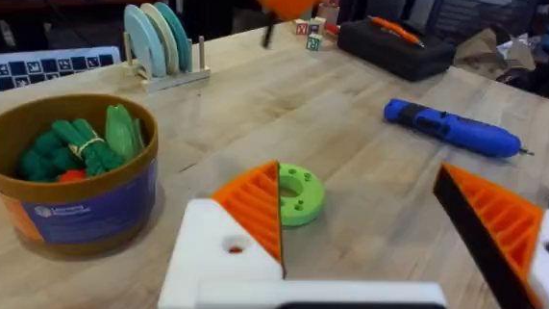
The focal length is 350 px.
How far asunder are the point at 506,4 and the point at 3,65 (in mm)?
1895

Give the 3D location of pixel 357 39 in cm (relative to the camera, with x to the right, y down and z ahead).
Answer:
(19.4, -26.8, 82.0)

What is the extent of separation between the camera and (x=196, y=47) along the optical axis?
2.474 ft

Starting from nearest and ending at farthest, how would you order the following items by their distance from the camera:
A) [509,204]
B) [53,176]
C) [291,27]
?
1. [509,204]
2. [53,176]
3. [291,27]

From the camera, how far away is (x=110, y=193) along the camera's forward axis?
0.274 meters

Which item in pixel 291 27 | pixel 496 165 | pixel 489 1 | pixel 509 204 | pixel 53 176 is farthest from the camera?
pixel 489 1

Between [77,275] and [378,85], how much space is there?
619 mm

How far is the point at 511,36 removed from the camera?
1327mm

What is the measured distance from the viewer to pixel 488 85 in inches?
31.73

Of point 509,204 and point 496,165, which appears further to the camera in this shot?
point 496,165

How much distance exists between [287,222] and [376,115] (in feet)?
1.059

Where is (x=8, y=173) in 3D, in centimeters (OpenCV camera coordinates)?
(-23.9, 1.7, 31.6)

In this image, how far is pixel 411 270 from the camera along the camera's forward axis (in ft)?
1.161

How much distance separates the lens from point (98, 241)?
30.3 centimetres

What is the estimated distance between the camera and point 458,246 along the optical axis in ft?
1.269

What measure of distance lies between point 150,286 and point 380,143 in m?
0.381

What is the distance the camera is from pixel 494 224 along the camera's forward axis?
0.118 m

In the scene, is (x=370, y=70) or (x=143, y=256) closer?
(x=143, y=256)

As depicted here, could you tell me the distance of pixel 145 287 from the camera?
30.3cm

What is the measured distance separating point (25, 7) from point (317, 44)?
3.380 feet

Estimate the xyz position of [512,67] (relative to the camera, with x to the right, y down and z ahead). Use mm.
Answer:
(863, -313, 1259)

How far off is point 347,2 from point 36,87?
4.538 ft

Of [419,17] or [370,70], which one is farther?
[419,17]
